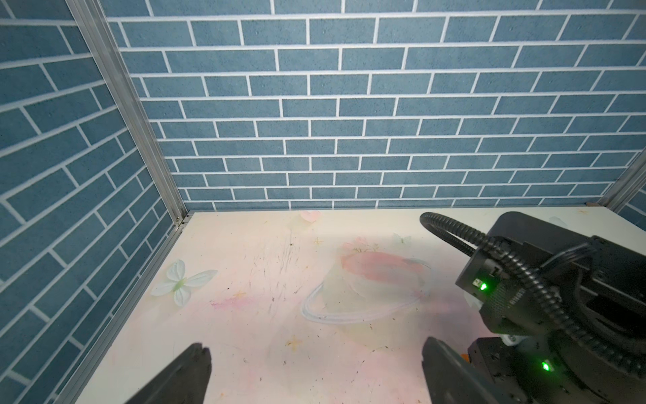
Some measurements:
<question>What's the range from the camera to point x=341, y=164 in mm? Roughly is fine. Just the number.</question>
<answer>558</answer>
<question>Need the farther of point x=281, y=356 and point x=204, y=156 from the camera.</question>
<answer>point x=204, y=156</answer>
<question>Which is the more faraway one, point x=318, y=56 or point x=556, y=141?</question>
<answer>point x=556, y=141</answer>
